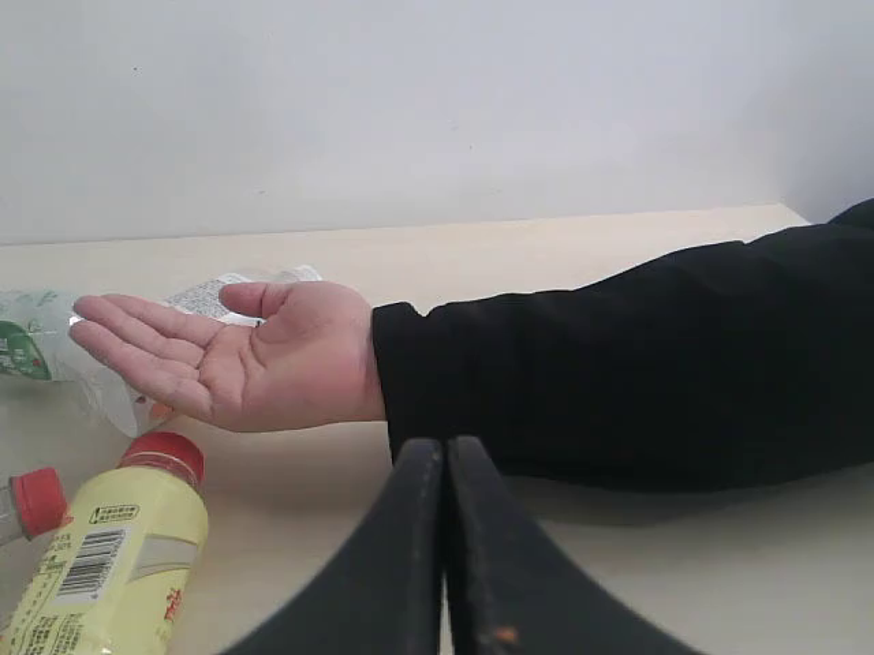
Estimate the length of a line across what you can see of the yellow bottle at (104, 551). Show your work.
True size ≈ 5.8 cm
Opposite edges: (60, 528), (181, 593)
Size in the image = √((181 - 60)² + (593 - 528)²) = 137 px
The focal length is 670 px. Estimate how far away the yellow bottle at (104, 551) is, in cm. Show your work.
Depth = focal length × true size / size in the image = 670 × 5.8 / 137 = 28.4 cm
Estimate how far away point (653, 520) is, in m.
0.357
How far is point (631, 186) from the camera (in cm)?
70.2
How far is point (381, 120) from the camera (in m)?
0.647
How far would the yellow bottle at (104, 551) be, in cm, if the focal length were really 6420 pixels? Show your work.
Depth = focal length × true size / size in the image = 6420 × 5.8 / 137 = 271.8 cm
